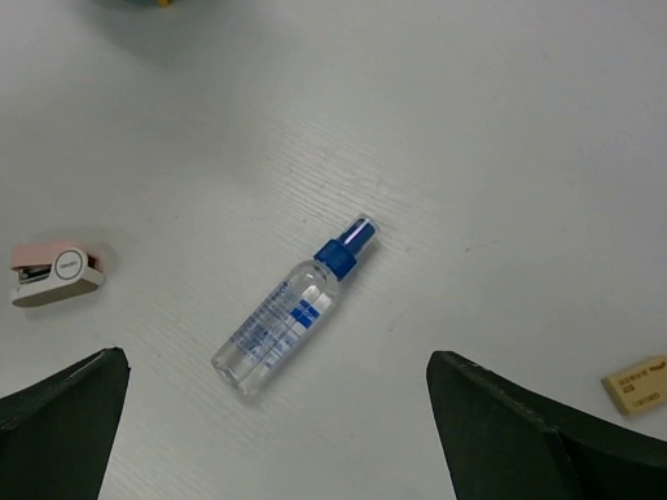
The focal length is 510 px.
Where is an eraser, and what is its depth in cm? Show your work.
Pixel: (644, 384)
Opposite edges: (634, 364), (654, 407)
Span in pixels = sqrt((654 - 634)**2 + (407 - 364)**2) = 47 px
Physical span ~ 2.4 cm
Distance = focal length * physical span / span in pixels = 510 * 2.4 / 47 = 26.0 cm
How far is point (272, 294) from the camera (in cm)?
31.3
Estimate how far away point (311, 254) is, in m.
0.334
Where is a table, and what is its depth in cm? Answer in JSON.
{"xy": [486, 136], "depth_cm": 32.7}
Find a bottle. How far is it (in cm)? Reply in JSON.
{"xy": [289, 315], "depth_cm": 31.0}
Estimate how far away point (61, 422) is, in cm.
10.7
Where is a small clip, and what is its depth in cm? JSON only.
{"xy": [55, 272], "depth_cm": 34.0}
